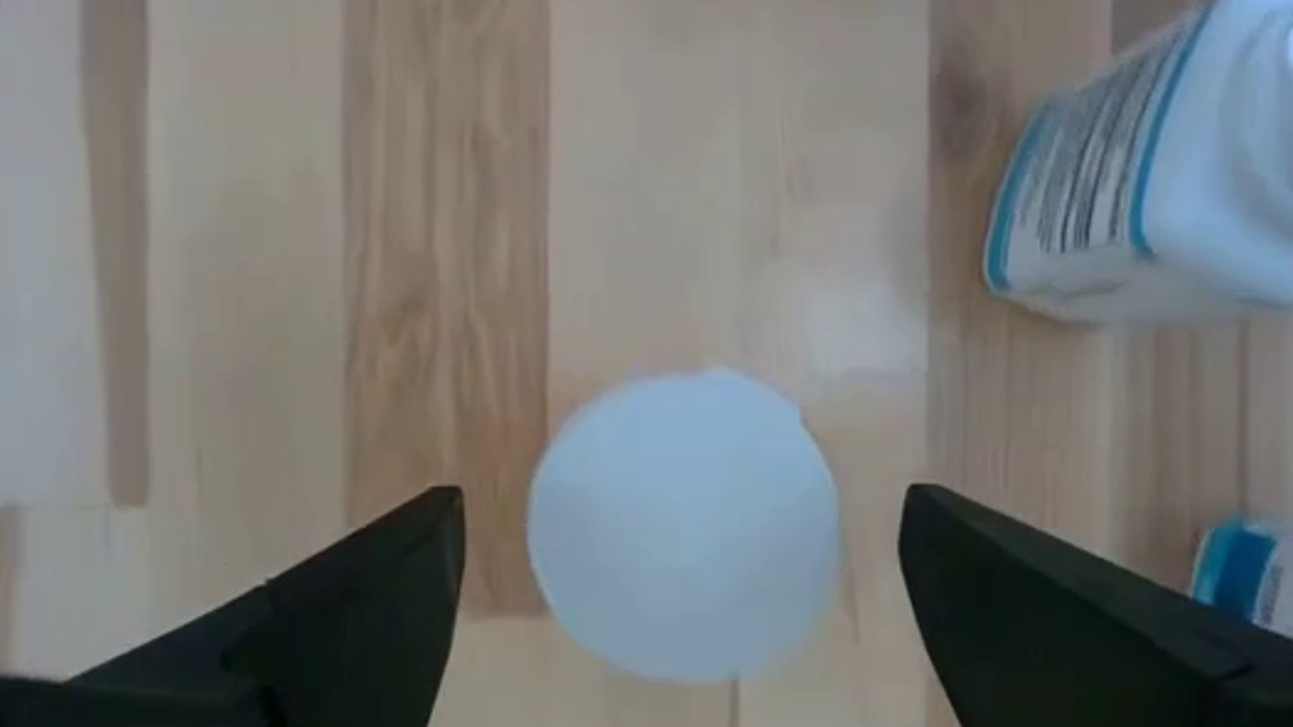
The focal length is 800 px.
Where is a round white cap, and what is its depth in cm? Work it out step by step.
Location: (682, 519)
Opposite edges: (529, 537), (835, 519)
Span in the image = sqrt((835 - 529)**2 + (537 - 519)**2) = 307 px
True span ~ 4.4 cm
Depth = focal length * true span / span in the image = 800 * 4.4 / 307 = 11.5 cm
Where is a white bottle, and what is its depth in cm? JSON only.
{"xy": [1195, 195], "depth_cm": 12.3}
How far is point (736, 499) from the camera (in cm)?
11.3
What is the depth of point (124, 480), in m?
0.18
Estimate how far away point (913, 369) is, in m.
0.18
